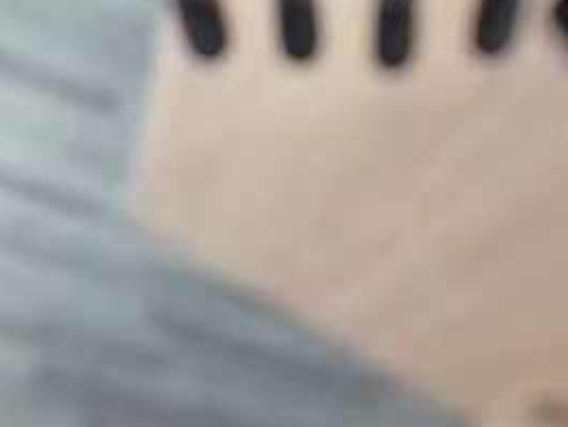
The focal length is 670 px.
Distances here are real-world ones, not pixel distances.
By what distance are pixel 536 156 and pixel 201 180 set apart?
227mm

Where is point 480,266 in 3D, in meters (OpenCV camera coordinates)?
(0.108, 0.029, 0.362)

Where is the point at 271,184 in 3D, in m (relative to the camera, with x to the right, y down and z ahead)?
(-0.007, -0.016, 0.413)

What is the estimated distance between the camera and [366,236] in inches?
15.69

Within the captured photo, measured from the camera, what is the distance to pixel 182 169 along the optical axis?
0.454 meters

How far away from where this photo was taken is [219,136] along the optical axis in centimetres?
40.9

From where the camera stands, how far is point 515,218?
324 mm

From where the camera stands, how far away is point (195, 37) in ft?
0.458

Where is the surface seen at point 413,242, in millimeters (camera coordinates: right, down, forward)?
(74, 17, 378)

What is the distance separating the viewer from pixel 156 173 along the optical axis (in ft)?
1.563

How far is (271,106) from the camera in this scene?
0.369 m

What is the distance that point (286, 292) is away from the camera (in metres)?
0.497

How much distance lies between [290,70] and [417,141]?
0.072 metres

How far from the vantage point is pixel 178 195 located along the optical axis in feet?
1.575
